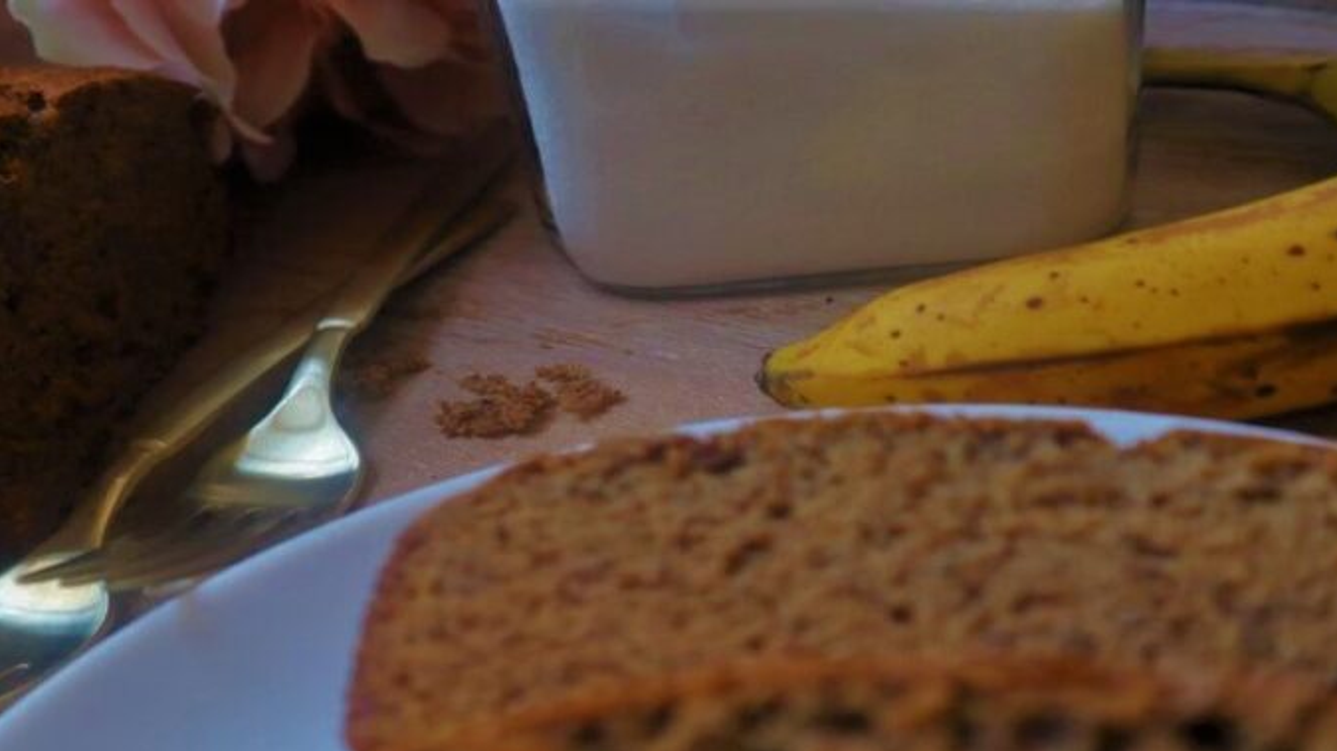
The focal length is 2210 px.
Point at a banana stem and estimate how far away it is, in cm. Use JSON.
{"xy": [1233, 70], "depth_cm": 38.3}
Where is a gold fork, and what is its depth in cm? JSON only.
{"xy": [18, 599], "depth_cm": 31.2}
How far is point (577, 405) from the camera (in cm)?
34.2
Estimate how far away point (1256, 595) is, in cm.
22.1
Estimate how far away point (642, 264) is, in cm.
36.1
